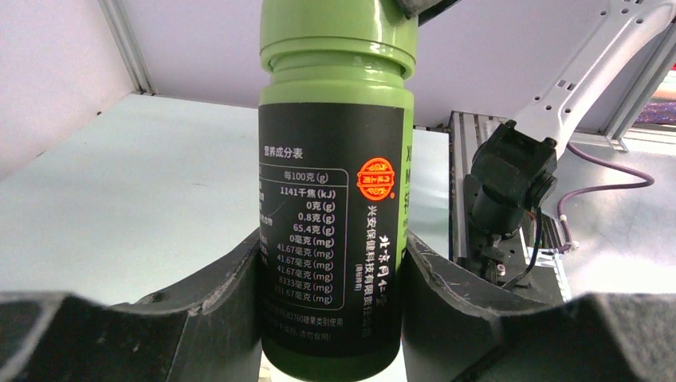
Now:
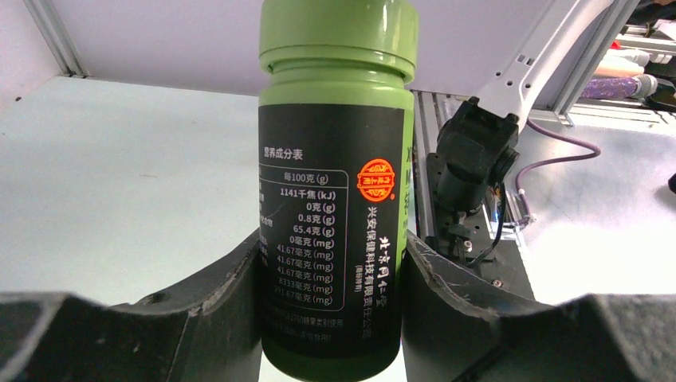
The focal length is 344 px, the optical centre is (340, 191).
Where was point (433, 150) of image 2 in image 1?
[469, 171]
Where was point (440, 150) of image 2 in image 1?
[474, 172]
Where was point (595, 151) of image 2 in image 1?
[647, 180]
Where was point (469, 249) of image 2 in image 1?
[502, 273]
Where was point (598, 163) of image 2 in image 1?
[654, 192]
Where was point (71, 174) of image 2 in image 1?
[135, 180]
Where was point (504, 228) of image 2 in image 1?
[541, 253]
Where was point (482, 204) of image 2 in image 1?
[519, 228]
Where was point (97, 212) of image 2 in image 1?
[154, 214]
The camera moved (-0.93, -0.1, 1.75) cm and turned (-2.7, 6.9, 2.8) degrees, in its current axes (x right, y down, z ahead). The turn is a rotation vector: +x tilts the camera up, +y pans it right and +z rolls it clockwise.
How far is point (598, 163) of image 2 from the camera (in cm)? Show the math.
Match in image 1: (654, 192)
Lens distortion: small
With the camera's turn undone = (654, 192) rotated by (2.7, -6.9, -2.8) degrees = (585, 163)
Parallax in x = 585 - 598 = -13 px
Pixels from centre = 585 - 340 = 245 px
Depth = (focal length * move right - pixels from centre * move ahead) / parallax = (344 * (-0.93) - 245 * 1.75) / (-13) = (-319.92 - 428.75) / (-13) = -748.67 / (-13) = 57.6 cm
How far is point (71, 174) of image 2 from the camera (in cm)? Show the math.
Match in image 1: (135, 180)
Lens distortion: small
With the camera's turn undone = (135, 180) rotated by (2.7, -6.9, -2.8) degrees = (73, 174)
Parallax in x = 73 - 71 = 2 px, too small to triangulate
Depth by eye ≈ 49.0 cm
